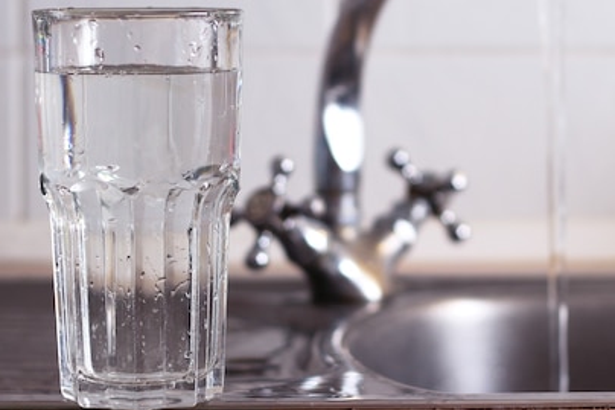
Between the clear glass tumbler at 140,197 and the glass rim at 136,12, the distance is 7 cm.
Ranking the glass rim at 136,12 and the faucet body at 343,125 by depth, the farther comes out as the faucet body.
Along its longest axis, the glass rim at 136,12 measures 8 cm.
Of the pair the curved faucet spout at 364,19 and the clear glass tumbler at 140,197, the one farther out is the curved faucet spout.
